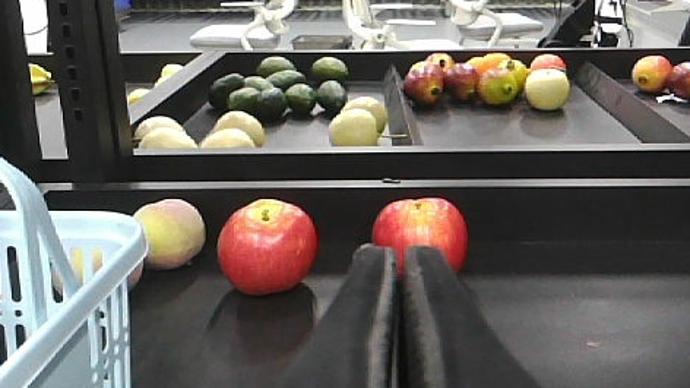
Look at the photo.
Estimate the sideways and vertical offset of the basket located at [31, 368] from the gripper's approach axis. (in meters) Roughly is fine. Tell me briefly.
Shift 0.19 m to the left and 0.19 m down.
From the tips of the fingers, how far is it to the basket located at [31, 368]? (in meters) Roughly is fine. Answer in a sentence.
Measured at the fingertips, my distance to the basket located at [31, 368] is 0.34 m.
